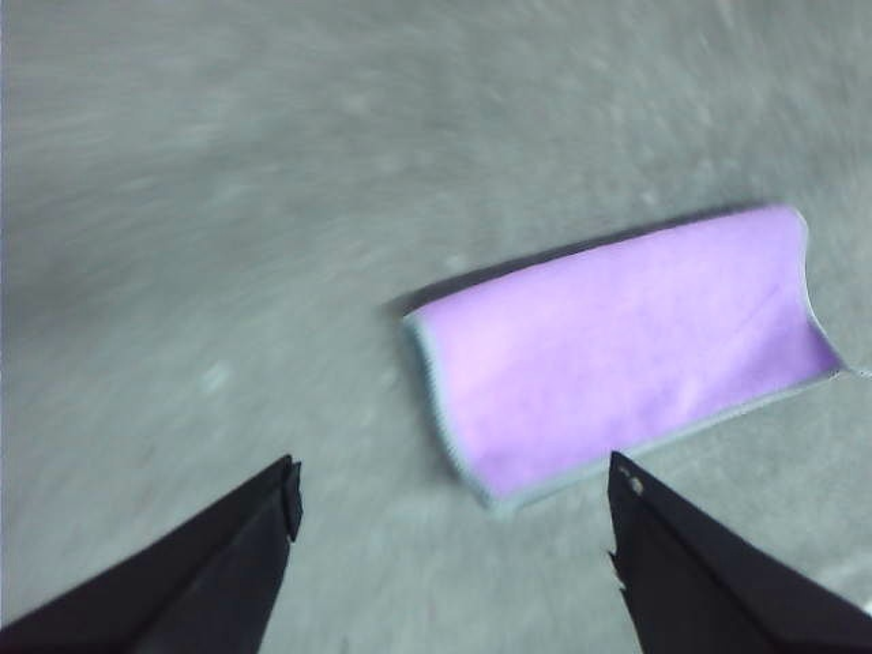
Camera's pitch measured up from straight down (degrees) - 20°
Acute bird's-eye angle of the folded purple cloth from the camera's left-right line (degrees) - 16°
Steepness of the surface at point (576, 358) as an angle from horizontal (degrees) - 7°
